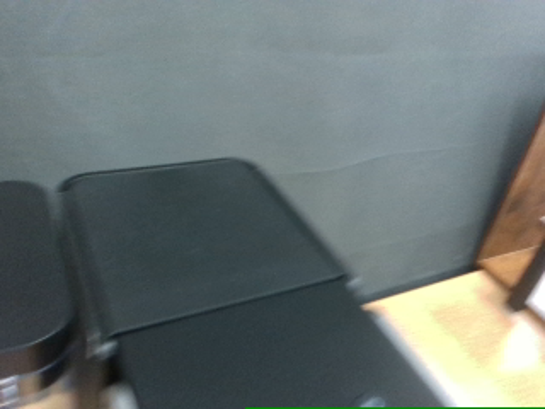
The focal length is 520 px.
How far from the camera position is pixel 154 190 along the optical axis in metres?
0.29

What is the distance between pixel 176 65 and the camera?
0.45 meters

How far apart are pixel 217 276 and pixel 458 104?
0.53m

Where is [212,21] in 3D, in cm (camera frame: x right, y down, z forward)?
(-6.0, -16.0, 45.9)

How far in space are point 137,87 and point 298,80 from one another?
0.17 meters

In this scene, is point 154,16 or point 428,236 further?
point 428,236

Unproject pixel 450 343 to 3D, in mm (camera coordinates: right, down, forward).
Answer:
(214, 176, 662)

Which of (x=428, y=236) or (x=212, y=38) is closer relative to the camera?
(x=212, y=38)

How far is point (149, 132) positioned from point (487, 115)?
0.47 metres

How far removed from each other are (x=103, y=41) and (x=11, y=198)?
0.19 meters

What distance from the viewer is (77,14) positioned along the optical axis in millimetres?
387

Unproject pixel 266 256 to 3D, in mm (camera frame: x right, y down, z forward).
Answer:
(-7, 26, 257)

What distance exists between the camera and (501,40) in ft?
2.14

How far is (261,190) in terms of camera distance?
1.014ft

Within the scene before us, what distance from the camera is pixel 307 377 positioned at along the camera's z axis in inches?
7.85

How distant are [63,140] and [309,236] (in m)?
0.24

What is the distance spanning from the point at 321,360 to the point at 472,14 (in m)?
0.53

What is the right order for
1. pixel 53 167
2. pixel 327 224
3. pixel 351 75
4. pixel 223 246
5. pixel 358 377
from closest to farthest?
1. pixel 358 377
2. pixel 223 246
3. pixel 53 167
4. pixel 351 75
5. pixel 327 224

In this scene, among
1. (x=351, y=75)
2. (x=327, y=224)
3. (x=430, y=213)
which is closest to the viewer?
(x=351, y=75)

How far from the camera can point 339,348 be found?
0.21 m

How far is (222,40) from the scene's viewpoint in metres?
0.47

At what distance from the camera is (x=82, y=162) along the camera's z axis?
0.43 metres

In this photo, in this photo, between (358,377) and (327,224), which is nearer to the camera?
(358,377)
